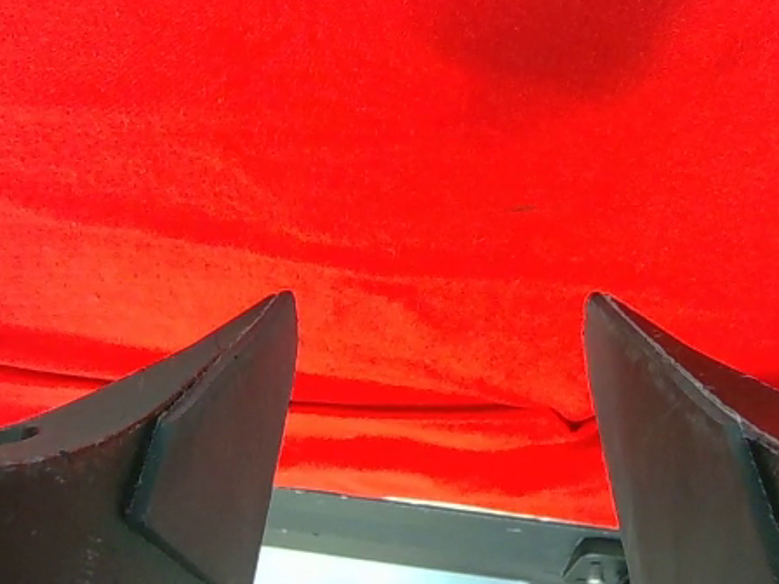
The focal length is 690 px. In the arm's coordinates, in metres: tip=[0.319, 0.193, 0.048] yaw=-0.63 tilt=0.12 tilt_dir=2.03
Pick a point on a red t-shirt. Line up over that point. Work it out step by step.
Red t-shirt: pixel (553, 39)
Where the gripper would land: (455, 181)
Error right in the picture ≈ 0.021 m
Error up in the picture ≈ 0.045 m
Picture right, in the arm's axes = (cos(yaw), sin(yaw)) = (cos(-0.63), sin(-0.63)) = (0.808, -0.589)
Picture up, in the arm's axes = (-sin(yaw), cos(yaw)) = (0.589, 0.808)
Move = error right × picture right + error up × picture up = 0.021 × (0.808, -0.589) + 0.045 × (0.589, 0.808) = (0.043, 0.024) m
New position = tip + move = (0.319, 0.193) + (0.043, 0.024) = (0.362, 0.217) m
Distance to move = √(0.043² + 0.024²) = 0.049 m
Already lined up (within 0.02 m)? 0.049 ≥ 0.02, so no
